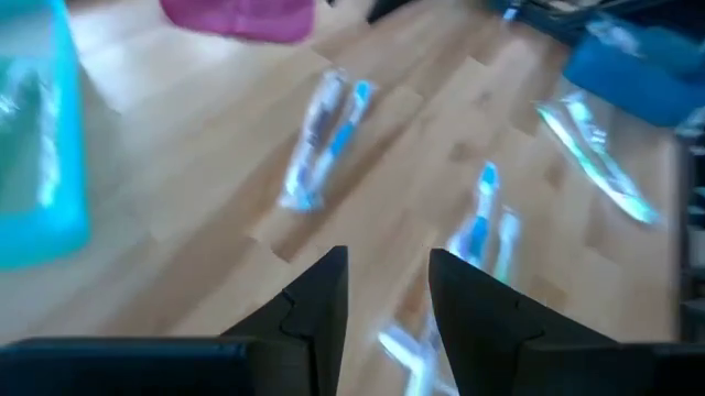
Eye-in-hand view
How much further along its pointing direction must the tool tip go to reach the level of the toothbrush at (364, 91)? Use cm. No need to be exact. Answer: 33 centimeters.
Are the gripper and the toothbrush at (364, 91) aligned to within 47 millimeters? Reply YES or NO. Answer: YES
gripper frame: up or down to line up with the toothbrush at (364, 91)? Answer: Up.
